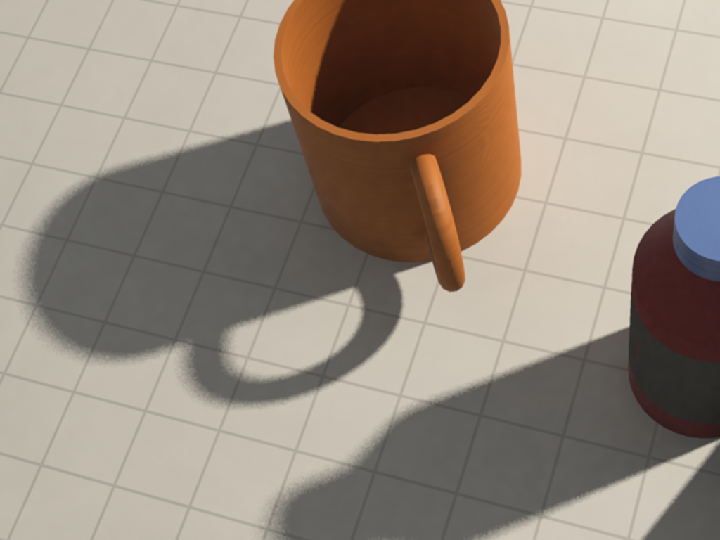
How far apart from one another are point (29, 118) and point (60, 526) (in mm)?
195

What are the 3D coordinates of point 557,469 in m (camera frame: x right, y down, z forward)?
(0.073, 0.073, 0.513)

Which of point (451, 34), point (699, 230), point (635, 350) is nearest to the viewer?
point (699, 230)

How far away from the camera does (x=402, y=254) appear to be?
558mm

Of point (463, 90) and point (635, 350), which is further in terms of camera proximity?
point (463, 90)

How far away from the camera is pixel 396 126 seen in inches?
23.26

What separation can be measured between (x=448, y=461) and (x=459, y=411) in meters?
0.020

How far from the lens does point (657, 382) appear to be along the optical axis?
48.5cm

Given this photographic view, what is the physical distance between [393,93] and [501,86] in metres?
0.106

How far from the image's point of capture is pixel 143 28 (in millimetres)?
643

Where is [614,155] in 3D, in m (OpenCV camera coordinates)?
(0.105, -0.047, 0.573)

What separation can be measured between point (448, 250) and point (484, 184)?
5.2cm

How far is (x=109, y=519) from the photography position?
0.530m

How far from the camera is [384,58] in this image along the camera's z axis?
0.578 meters

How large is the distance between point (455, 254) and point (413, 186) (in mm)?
35

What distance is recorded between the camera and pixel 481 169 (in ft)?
1.713

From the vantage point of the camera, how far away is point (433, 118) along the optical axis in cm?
59.0

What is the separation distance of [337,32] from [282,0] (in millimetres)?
95

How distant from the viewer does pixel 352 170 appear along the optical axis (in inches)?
20.05

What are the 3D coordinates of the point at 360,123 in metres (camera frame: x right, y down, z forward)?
(0.000, -0.062, 0.594)

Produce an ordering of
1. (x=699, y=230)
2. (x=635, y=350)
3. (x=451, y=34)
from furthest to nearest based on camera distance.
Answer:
1. (x=451, y=34)
2. (x=635, y=350)
3. (x=699, y=230)

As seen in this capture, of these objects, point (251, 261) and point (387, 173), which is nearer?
point (387, 173)
